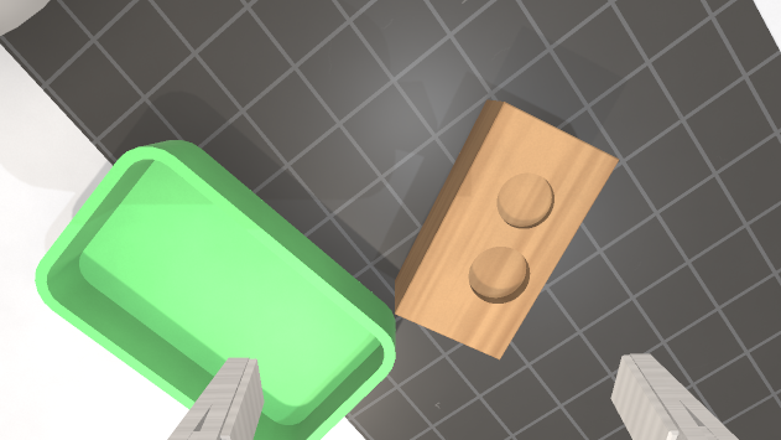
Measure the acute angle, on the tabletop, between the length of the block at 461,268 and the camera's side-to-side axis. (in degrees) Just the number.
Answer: 65
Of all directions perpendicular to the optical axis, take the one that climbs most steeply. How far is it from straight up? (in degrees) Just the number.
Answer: 75
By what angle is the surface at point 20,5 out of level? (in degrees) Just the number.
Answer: 81
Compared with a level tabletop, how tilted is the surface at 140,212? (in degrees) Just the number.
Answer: 0
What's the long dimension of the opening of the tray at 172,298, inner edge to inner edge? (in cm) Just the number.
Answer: 14.0
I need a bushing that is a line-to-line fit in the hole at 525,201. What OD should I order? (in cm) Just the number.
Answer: 2.3
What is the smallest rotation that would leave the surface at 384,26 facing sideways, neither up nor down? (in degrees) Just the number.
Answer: 90
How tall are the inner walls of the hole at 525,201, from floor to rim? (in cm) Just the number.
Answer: 0.4
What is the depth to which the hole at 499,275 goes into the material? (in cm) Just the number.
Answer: 0.6
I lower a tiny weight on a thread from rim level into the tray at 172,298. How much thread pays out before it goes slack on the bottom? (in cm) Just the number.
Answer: 2.2
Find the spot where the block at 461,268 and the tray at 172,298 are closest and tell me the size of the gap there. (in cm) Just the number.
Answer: 1.3
